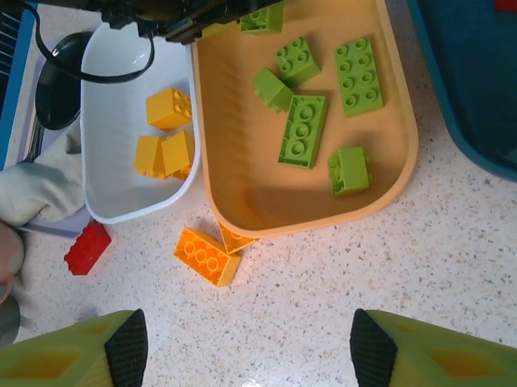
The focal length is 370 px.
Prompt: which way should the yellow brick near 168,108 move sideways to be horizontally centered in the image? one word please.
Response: right

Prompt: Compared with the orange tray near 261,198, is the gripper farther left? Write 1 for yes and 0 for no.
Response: 1

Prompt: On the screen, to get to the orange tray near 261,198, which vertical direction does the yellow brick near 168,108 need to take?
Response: down

